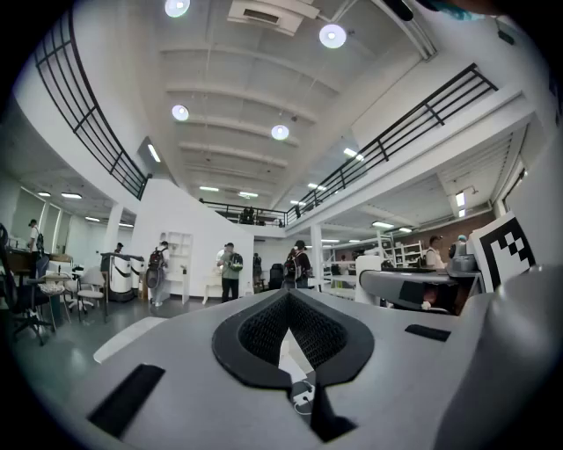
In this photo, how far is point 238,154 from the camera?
18.275 ft

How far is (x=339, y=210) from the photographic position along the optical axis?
10.769 feet

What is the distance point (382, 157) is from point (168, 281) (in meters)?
6.038

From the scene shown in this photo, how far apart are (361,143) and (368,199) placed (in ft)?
5.082

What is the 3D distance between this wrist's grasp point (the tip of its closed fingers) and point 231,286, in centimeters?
377.9

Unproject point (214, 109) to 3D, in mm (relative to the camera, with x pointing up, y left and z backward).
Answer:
(4131, 2514, -3538)

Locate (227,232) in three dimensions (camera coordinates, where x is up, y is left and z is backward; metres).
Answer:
(-0.245, 1.733, -3.851)

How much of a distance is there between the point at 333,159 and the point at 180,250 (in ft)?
23.446

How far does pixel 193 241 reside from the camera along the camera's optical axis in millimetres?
3340

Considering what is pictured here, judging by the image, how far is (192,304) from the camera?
8.351 ft

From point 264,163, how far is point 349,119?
454.2 centimetres

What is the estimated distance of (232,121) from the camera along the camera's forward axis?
13.630 ft

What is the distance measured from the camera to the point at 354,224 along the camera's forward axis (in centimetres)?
486.6

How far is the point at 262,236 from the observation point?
5.845 meters

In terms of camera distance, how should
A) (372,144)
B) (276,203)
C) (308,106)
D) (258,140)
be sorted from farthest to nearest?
(276,203) > (258,140) > (308,106) > (372,144)

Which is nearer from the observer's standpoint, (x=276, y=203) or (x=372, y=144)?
(x=372, y=144)

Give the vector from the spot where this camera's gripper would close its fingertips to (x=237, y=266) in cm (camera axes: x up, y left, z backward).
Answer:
(-100.5, 118.8, -301.7)

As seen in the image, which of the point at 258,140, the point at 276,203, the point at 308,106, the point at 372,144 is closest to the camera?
the point at 372,144

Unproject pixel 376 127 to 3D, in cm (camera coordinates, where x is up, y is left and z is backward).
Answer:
(232.6, -219.9, -235.7)

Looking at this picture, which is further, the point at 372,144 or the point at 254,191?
the point at 254,191

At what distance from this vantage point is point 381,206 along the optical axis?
3186 mm

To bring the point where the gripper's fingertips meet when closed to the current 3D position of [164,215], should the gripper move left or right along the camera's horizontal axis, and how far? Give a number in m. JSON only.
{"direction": "left", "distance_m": 3.542}

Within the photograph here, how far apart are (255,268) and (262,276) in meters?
0.707

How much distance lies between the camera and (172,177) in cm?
507.9

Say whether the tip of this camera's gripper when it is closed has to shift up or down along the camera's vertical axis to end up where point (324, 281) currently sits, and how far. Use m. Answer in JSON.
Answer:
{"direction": "down", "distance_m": 1.299}

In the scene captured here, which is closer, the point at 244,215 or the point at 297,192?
the point at 244,215

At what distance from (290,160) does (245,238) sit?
14.735 ft
